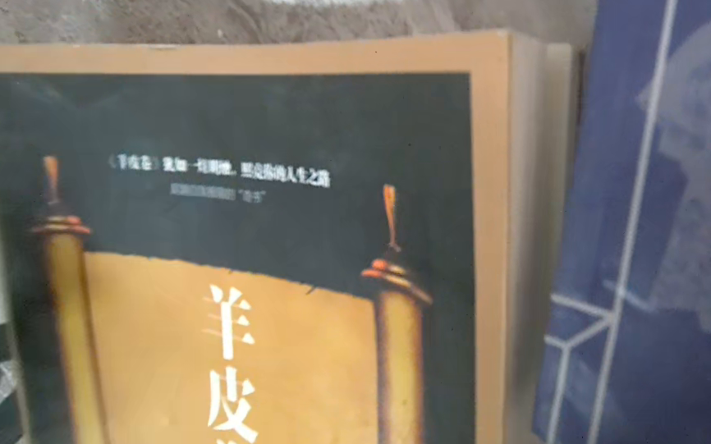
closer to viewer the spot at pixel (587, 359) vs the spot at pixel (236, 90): the spot at pixel (587, 359)
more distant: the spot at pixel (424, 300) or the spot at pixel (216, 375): the spot at pixel (216, 375)
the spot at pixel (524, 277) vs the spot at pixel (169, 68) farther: the spot at pixel (169, 68)
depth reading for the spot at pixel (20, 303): 6.4 in
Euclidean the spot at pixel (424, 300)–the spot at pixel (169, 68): 2.5 in
